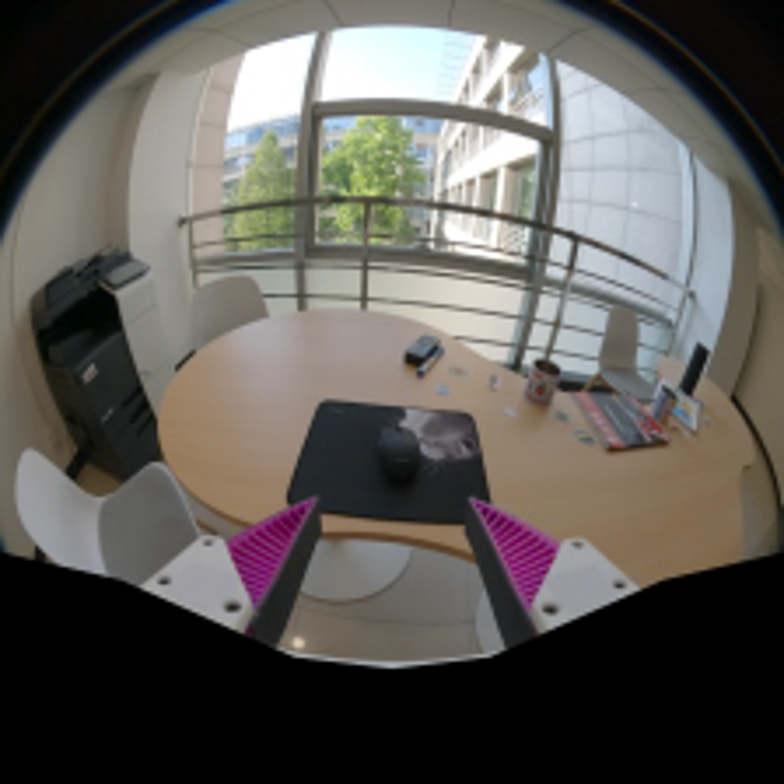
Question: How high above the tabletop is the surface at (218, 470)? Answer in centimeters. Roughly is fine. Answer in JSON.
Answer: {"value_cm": 0}

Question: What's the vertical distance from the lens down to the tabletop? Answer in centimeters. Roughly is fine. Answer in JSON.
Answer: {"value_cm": 37}

